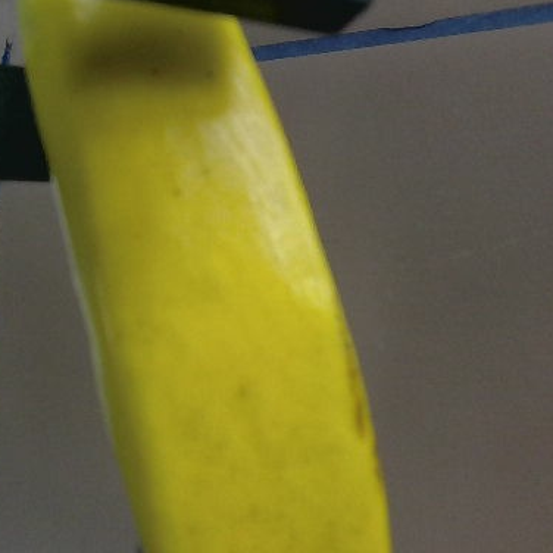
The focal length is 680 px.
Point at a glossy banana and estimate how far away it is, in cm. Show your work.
Position in the image: (227, 368)
Edge pixels: (84, 298), (320, 243)
Apparent size = sqrt((320 - 84)**2 + (298 - 243)**2) = 242 px
Actual size ~ 4.4 cm
Distance = focal length * actual size / apparent size = 680 * 4.4 / 242 = 12.4 cm
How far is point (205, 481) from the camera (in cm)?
11.0
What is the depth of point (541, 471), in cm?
31.6
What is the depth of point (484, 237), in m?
0.341
